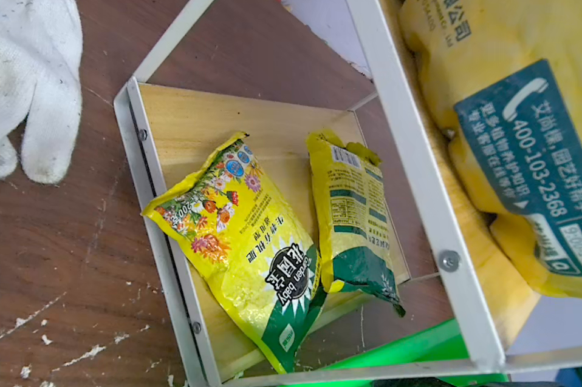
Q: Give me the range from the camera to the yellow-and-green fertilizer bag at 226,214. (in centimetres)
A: That's 26.7 centimetres.
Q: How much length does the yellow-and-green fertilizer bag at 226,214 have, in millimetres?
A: That's around 134 millimetres.
